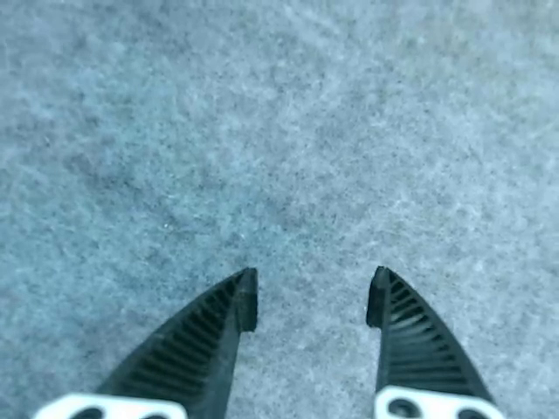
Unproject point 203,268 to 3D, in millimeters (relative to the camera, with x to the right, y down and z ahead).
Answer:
(-29, 20, 133)

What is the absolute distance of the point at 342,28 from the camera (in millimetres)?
149

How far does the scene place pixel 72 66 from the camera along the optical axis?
13.5 cm

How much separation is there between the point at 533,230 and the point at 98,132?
0.162 meters

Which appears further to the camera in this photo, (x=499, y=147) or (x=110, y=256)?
(x=499, y=147)

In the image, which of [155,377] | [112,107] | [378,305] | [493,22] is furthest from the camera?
[493,22]

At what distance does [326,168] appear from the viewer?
0.468 feet

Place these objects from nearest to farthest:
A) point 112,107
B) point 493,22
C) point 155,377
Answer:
point 155,377, point 112,107, point 493,22

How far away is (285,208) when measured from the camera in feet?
0.456

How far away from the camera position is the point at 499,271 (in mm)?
147

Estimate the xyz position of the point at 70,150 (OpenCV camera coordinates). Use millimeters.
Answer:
(-73, -20, 132)

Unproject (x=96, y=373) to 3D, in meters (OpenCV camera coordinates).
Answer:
(-0.062, 0.052, 0.126)

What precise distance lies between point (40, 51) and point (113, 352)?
104 millimetres

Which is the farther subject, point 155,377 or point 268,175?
point 268,175

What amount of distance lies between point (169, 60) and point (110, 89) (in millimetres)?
23

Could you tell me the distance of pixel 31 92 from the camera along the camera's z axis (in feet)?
0.434

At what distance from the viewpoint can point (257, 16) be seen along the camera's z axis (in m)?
0.146

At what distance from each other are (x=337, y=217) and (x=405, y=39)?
0.075 m

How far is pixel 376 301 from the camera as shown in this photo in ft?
0.369

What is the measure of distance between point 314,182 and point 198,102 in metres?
0.050

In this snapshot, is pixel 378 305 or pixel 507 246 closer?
pixel 378 305

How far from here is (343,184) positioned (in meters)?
0.143

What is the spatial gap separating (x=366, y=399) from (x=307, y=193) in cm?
7.4
